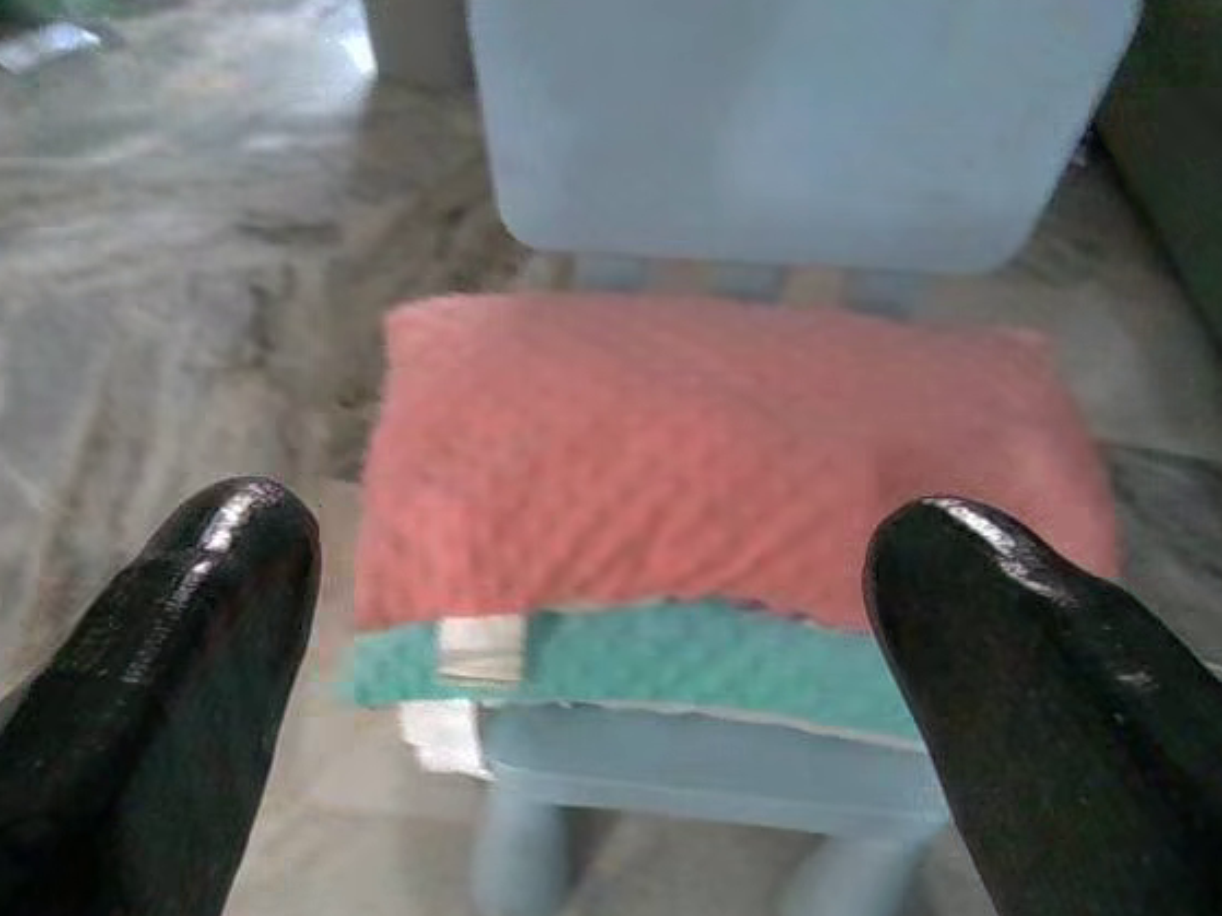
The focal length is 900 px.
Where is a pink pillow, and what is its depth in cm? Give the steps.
Pixel: (584, 449)
Edges: (371, 460), (1101, 463)
Size in pixels = sqrt((1101 - 371)^2 + (463 - 460)^2) = 730 px
Actual size ≈ 42.3 cm
Depth = focal length * actual size / size in pixels = 900 * 42.3 / 730 = 52.2 cm
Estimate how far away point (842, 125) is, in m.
0.554
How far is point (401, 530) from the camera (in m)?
0.507
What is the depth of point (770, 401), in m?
0.504
